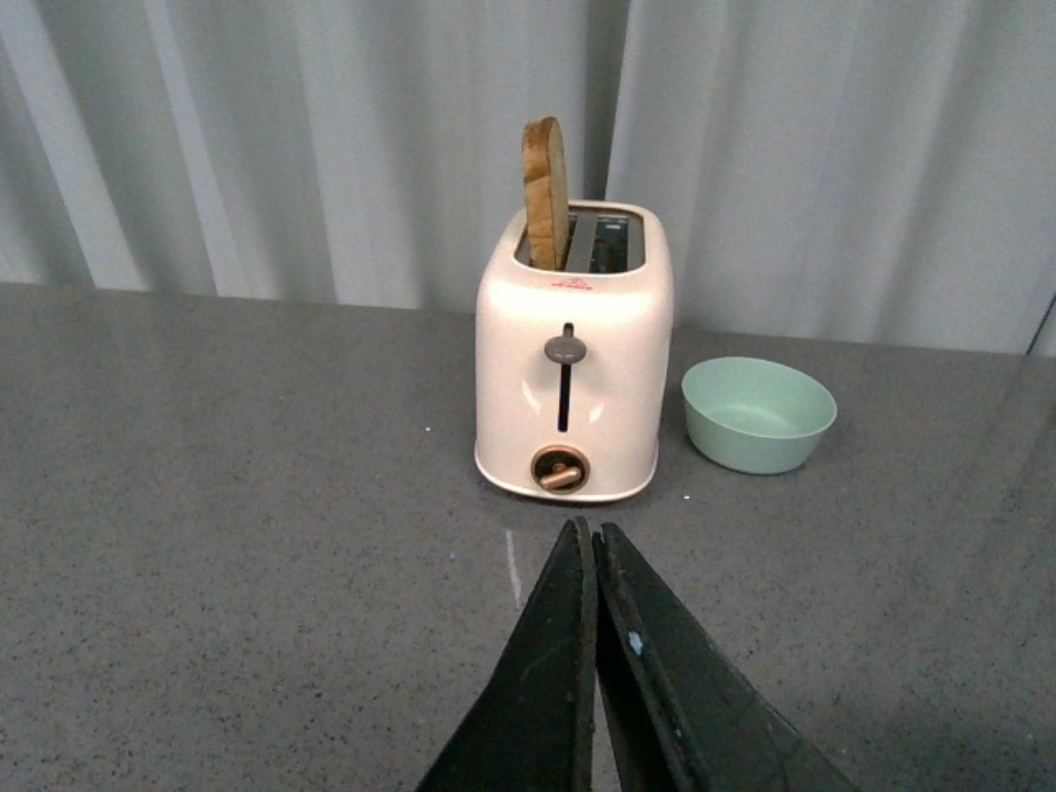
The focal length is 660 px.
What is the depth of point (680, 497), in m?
0.482
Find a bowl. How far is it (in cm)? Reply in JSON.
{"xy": [756, 413], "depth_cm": 57.7}
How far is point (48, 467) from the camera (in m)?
0.501
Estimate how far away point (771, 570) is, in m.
0.421
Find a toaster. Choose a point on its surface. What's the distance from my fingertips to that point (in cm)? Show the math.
Where the fingertips would meet: pixel (585, 544), depth ~ 10.2 cm
Toaster: pixel (573, 342), depth ~ 37.9 cm
Forward = object depth - fingertip depth = 37.9 - 10.2 = 27.7 cm
Right of the fingertips ~ 1.7 cm
Down from the fingertips ~ -5.8 cm
Straight-line distance = sqrt(forward**2 + right**2 + down**2) = sqrt(27.7**2 + 1.7**2 + (-5.8)**2) = 28.4 cm
